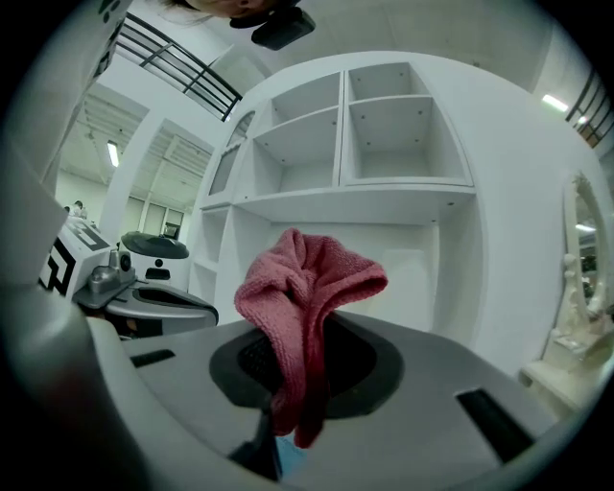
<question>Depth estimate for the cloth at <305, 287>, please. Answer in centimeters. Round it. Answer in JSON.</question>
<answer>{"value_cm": 10}</answer>
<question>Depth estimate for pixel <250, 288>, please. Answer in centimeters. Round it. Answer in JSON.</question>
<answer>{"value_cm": 7}</answer>
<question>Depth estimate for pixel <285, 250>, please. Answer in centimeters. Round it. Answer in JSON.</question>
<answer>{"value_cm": 11}</answer>
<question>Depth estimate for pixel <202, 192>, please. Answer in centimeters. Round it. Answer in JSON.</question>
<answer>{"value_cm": 142}</answer>
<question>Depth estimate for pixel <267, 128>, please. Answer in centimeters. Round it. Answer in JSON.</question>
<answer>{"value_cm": 59}</answer>
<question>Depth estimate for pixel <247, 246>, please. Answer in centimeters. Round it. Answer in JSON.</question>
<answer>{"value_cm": 58}</answer>
